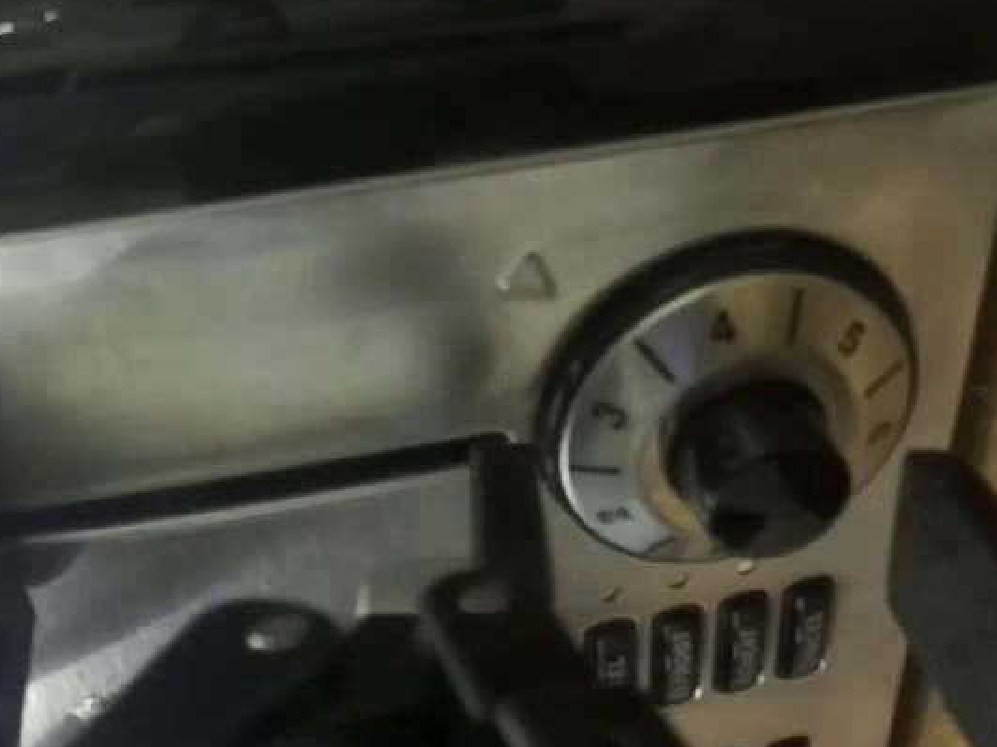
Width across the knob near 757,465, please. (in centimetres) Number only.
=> 1.8
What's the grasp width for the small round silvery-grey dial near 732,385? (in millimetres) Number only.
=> 47
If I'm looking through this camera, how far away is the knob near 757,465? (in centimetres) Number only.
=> 15.9
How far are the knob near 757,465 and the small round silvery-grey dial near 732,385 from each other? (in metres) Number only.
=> 0.010
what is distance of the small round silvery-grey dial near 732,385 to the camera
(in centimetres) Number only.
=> 16.3
